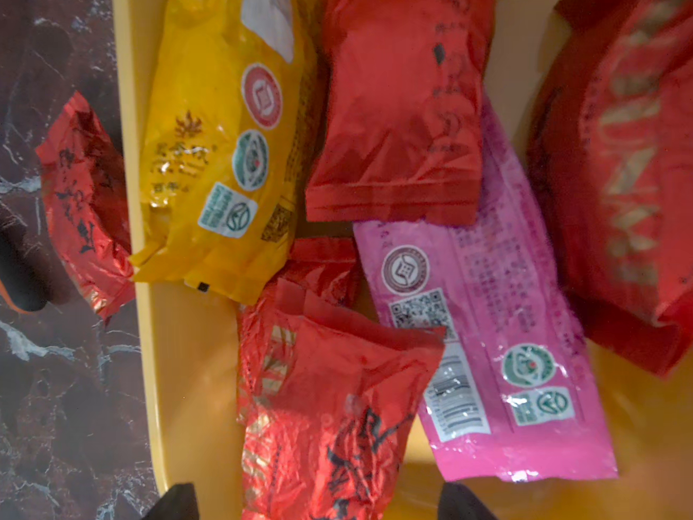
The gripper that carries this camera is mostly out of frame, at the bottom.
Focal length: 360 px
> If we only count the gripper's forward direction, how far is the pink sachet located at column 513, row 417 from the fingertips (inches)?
0.9 inches
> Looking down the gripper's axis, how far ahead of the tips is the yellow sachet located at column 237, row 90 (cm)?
4.2 centimetres
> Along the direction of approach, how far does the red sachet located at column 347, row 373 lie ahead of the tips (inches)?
1.0 inches
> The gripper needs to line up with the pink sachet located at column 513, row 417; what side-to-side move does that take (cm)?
Right 6.2 centimetres
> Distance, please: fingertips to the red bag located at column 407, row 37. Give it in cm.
12.1 centimetres
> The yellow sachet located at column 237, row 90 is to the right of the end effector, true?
No
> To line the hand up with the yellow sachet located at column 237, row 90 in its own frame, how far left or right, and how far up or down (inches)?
Left 0.8 inches, then up 3.6 inches
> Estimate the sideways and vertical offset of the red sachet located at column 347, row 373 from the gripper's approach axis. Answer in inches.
Right 0.4 inches, then up 0.8 inches
